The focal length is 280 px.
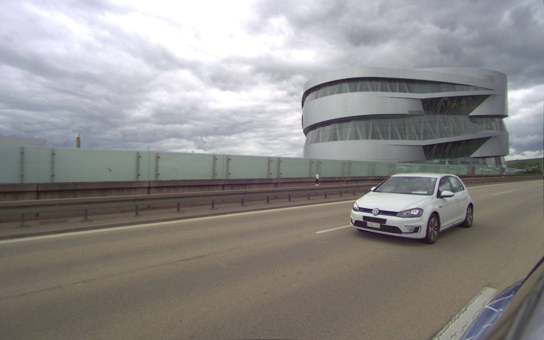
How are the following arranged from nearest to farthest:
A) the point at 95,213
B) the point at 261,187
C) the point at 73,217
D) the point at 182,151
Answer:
1. the point at 73,217
2. the point at 95,213
3. the point at 182,151
4. the point at 261,187

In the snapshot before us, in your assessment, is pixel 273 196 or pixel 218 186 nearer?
pixel 218 186

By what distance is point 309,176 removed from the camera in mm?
15087

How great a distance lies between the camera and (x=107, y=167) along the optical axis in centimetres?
895

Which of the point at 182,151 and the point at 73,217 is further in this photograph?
the point at 182,151

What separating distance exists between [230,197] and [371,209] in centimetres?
555

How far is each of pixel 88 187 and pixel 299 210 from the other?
6830 mm

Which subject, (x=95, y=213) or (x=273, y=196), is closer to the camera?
(x=95, y=213)

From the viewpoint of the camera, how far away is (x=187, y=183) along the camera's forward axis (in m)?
10.7

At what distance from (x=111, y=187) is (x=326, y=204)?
801cm

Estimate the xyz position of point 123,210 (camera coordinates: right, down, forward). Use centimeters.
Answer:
(-479, 139, 932)

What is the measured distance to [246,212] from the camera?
9564 millimetres

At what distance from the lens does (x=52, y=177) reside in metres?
8.17

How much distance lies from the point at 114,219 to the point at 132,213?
109cm

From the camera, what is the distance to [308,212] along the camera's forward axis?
9.68 m

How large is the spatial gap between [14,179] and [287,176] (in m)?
10.2

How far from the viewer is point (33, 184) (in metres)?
7.76

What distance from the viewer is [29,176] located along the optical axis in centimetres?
784

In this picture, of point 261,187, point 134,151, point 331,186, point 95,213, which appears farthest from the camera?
point 331,186

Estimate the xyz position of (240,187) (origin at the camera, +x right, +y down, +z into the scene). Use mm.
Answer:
(-1197, 894, 12354)

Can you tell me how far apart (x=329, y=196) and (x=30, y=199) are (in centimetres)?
1186

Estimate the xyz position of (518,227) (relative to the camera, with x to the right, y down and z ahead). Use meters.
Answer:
(6.50, 1.52, 7.30)

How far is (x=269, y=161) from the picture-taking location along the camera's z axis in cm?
1344
